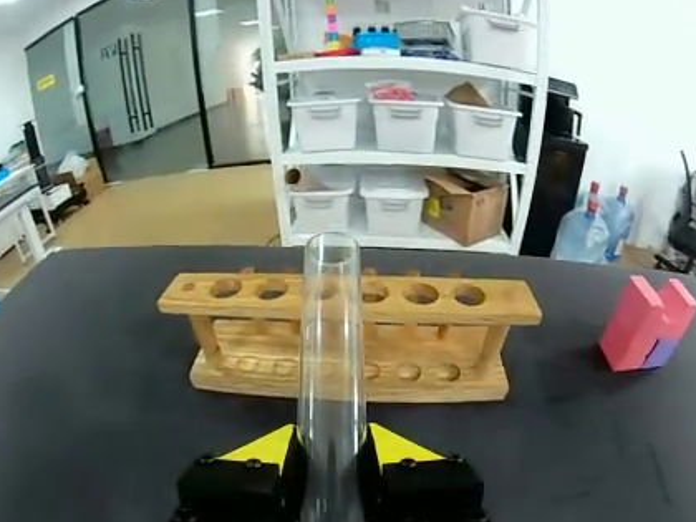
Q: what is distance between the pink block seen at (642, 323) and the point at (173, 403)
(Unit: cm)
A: ~38.6 cm.
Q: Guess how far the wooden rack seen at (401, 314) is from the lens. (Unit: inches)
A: ~7.6 in.
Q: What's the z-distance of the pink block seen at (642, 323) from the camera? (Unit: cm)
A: ~21.1 cm.
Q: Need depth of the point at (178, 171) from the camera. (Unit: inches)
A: ~134.8 in.
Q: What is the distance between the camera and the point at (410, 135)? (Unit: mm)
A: ~1373 mm.
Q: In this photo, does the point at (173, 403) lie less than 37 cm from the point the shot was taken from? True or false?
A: True.
